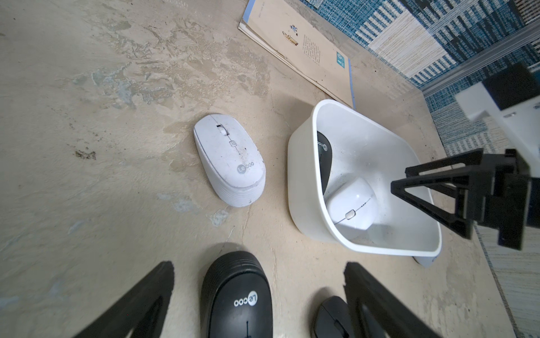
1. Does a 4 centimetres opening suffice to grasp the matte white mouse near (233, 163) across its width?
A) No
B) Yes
A
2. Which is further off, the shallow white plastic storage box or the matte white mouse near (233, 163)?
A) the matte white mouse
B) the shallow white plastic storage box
B
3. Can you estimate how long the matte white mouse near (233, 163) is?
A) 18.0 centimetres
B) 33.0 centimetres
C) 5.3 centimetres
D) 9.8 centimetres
D
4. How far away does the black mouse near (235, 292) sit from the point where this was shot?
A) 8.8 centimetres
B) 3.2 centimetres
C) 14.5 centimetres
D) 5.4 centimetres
C
